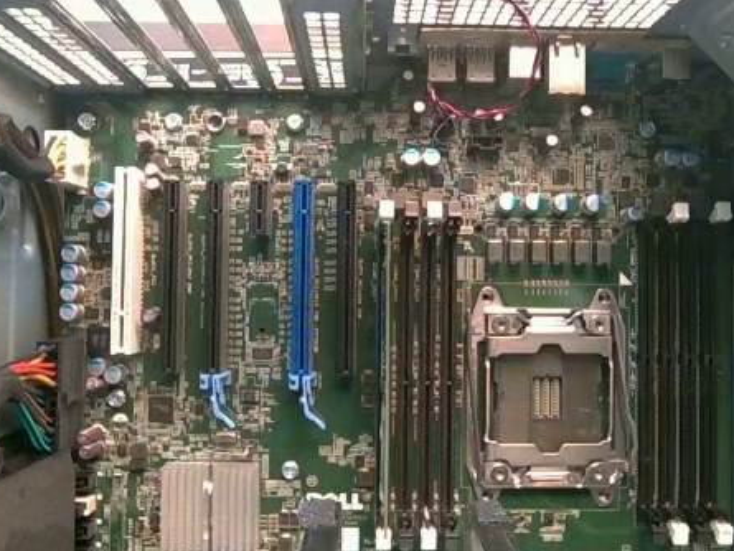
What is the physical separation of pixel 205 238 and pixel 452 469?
0.159 metres

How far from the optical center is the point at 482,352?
309 mm

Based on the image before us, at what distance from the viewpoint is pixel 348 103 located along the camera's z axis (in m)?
0.315

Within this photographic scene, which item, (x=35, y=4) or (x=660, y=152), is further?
(x=660, y=152)

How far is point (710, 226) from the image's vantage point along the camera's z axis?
309mm

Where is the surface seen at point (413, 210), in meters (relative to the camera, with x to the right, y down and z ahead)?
(0.021, -0.029, 0.294)

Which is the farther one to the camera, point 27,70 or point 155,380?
point 155,380

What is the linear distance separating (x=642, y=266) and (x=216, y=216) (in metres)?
0.205

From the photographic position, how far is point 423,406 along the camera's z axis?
308 millimetres

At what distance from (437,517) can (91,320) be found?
18.9 cm

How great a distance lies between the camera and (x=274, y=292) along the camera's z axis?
1.023 ft

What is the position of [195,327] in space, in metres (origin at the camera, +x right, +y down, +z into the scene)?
(-0.082, 0.025, 0.311)

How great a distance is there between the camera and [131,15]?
8.91 inches

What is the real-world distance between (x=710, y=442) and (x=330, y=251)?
0.203 meters

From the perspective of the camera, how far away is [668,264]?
0.311m

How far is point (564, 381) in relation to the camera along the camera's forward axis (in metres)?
0.308
